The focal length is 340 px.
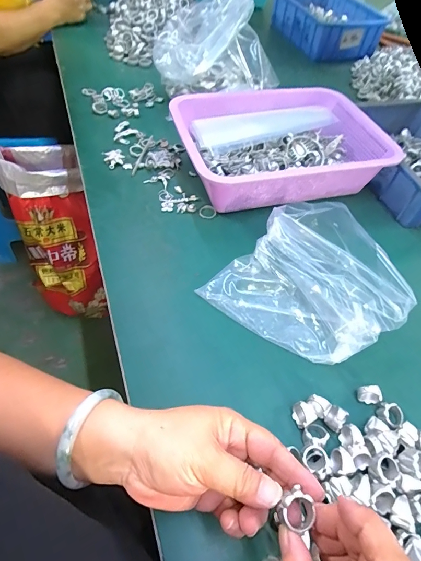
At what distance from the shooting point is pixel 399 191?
49.4 cm

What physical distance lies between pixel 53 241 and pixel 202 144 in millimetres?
638

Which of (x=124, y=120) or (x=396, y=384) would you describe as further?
(x=124, y=120)

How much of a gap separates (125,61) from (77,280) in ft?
2.020

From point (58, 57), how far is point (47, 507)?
89.2cm

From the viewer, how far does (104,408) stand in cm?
24.0

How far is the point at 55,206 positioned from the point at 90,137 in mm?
419

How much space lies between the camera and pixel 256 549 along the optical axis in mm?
264

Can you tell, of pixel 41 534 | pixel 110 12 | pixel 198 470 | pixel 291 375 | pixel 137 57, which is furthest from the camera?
pixel 110 12

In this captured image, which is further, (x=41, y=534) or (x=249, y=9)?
(x=249, y=9)

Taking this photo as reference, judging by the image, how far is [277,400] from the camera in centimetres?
32.8

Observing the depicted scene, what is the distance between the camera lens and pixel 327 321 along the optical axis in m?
0.383

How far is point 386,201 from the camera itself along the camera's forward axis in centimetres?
52.1

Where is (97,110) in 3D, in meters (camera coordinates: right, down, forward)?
(-0.207, -0.313, 0.617)

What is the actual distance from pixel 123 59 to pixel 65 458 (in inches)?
33.43

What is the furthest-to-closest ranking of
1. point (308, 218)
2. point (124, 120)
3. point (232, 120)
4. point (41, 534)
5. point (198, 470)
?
point (124, 120) → point (232, 120) → point (308, 218) → point (198, 470) → point (41, 534)

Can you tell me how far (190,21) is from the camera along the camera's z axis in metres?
0.658

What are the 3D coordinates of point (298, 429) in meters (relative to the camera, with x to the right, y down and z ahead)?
(0.082, 0.139, 0.311)

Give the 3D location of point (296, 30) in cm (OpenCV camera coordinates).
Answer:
(23.0, -67.0, 89.8)

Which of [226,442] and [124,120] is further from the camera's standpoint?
[124,120]

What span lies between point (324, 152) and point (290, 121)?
90mm

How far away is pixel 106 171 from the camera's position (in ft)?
1.720

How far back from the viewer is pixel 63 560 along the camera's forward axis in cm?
17.0
